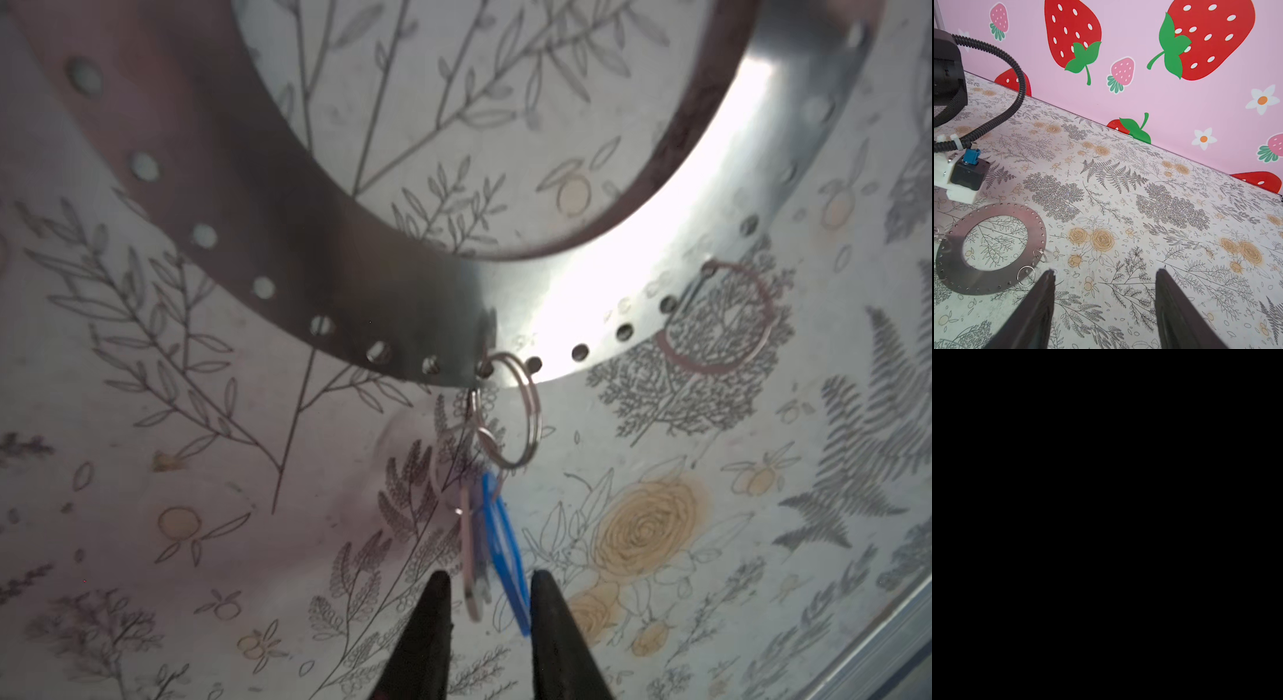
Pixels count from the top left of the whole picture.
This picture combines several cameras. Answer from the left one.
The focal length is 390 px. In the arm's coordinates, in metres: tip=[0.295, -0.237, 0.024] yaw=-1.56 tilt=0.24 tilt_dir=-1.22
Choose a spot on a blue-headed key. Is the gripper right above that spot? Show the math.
Blue-headed key: at (504, 552)
Spot straight below the gripper: (484, 570)
Offset right in the image ≈ 0.006 m
Offset up in the image ≈ 0.003 m
Image right, in the arm's axes = (cos(yaw), sin(yaw)) = (cos(-1.56), sin(-1.56)) = (0.011, -1.000)
Image up, in the arm's axes = (-sin(yaw), cos(yaw)) = (1.000, 0.011)
Move = offset right * image right + offset up * image up = 0.006 * (0.011, -1.000) + 0.003 * (1.000, 0.011) = (0.003, -0.006) m
New position = tip + move = (0.295, -0.237) + (0.003, -0.006) = (0.298, -0.243) m
Distance to move = sqrt(0.003^2 + (-0.006)^2) = 0.007 m
Lined up (within 0.02 m)? 0.007 < 0.02, so yes
